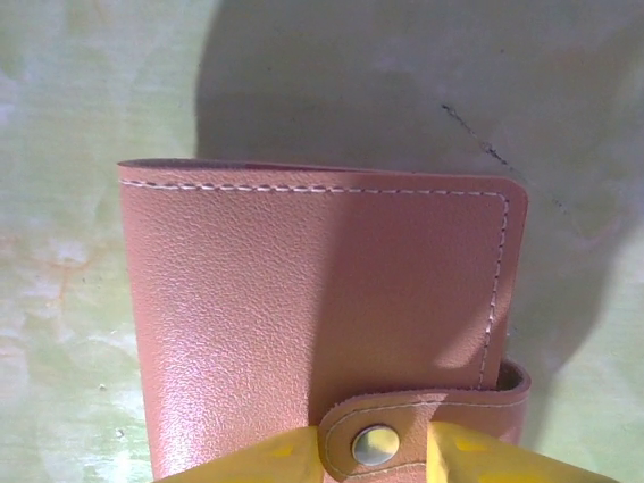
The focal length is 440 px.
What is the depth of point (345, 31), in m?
0.08
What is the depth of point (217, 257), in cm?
7.5
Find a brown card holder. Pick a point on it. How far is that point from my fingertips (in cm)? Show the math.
Where the fingertips would meet: at (374, 446), depth ~ 9.3 cm
Brown card holder: at (334, 300), depth ~ 7.9 cm
Ahead = object depth - fingertip depth = 7.9 - 9.3 = -1.4 cm
Right of the fingertips ~ -0.7 cm
Down from the fingertips ~ -3.2 cm
Straight-line distance = sqrt(ahead**2 + right**2 + down**2) = sqrt((-1.4)**2 + (-0.7)**2 + (-3.2)**2) = 3.6 cm
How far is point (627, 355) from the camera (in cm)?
10.6
